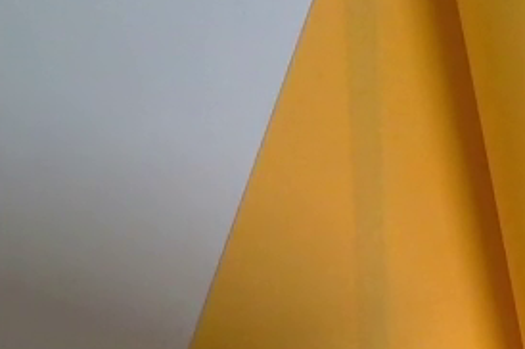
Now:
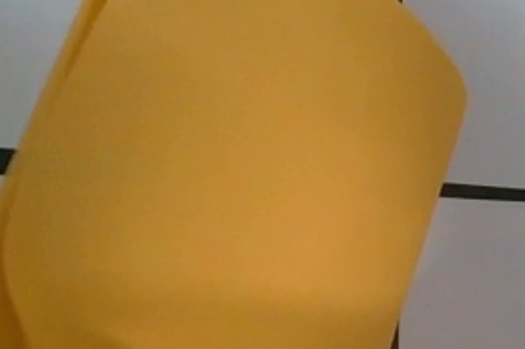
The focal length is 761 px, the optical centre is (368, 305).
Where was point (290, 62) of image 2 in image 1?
out of view
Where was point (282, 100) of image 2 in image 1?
out of view
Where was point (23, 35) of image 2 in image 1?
out of view
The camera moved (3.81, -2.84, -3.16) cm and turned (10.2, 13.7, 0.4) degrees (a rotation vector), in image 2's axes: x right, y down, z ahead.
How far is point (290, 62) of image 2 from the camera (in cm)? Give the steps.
Match in image 1: out of view, so can't triangulate
Depth ≈ 15.3 cm
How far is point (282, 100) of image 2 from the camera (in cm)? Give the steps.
Match in image 1: out of view, so can't triangulate
Depth ≈ 15.3 cm
